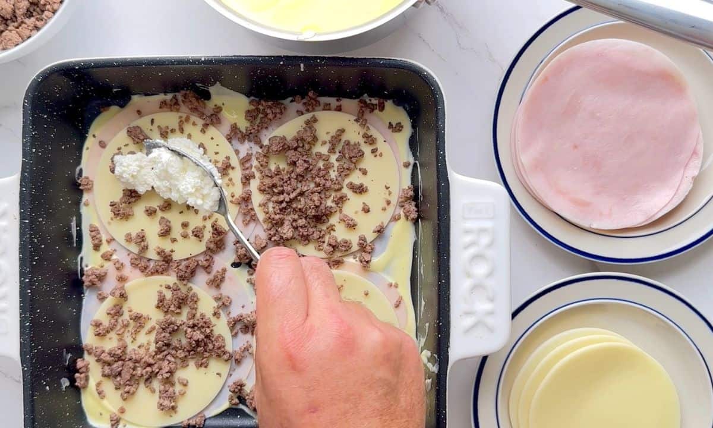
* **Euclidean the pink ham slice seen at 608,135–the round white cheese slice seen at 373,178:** 14 centimeters.
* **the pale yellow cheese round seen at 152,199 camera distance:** 53 centimeters.
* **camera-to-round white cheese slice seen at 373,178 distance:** 53 centimeters.
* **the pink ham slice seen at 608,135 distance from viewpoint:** 51 centimeters.
